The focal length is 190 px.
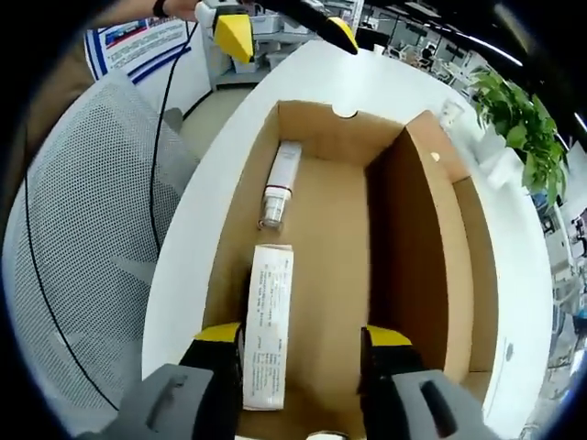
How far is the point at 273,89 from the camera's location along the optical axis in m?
0.341

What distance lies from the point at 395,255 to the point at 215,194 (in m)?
0.217

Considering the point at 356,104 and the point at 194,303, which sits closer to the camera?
the point at 194,303

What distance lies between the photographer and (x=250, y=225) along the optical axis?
0.172 meters

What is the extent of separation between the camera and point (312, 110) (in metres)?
0.185

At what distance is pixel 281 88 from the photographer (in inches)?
13.59

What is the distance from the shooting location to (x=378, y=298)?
18.2 centimetres

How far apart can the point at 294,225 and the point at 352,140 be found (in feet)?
0.418

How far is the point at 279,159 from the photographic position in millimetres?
211

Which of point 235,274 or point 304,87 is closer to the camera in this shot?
point 235,274

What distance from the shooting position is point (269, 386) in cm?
8.6

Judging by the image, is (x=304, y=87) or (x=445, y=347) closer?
(x=445, y=347)

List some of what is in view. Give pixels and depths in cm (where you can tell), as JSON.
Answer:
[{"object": "tube", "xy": [280, 183], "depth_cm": 19.8}, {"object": "carton", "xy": [269, 325], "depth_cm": 10.3}, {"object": "grey mesh chair", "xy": [83, 257]}]

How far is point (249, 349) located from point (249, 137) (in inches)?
11.04

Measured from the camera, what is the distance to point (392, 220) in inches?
7.67

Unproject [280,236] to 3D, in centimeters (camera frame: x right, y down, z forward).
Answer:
(-2.3, 0.0, 20.1)

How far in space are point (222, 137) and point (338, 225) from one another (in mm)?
227

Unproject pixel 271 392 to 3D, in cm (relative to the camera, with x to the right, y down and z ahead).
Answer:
(-1.8, 9.2, 8.5)
